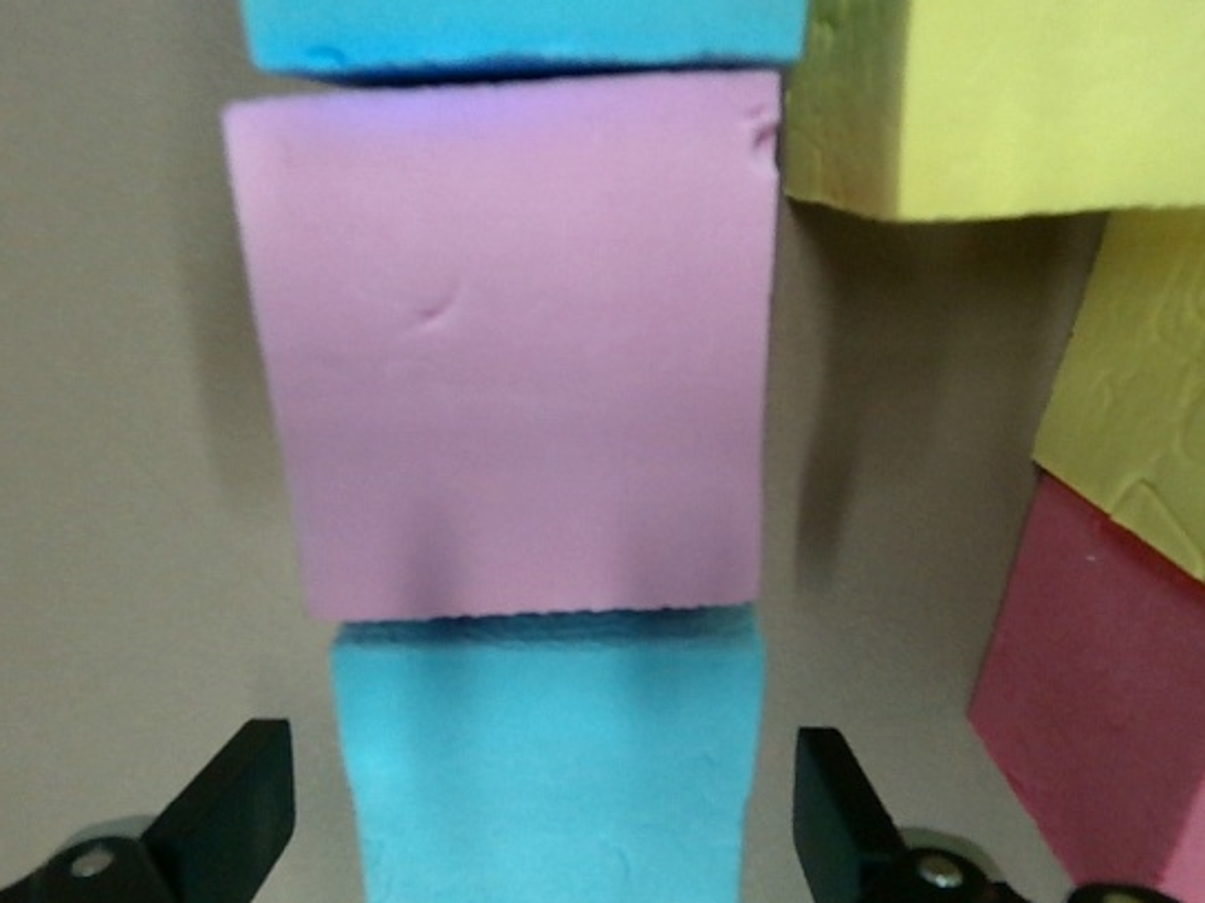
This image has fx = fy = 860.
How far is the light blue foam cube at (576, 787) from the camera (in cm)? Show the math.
Real span ≈ 5.6 cm
Endpoints: (351, 787), (750, 787)
Span in the image = 750 - 351 = 399 px
Depth = focal length × real span / span in the image = 860 × 5.6 / 399 = 12.1 cm
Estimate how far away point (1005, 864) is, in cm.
20.1
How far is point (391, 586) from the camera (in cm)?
10.7
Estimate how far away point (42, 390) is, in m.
0.158
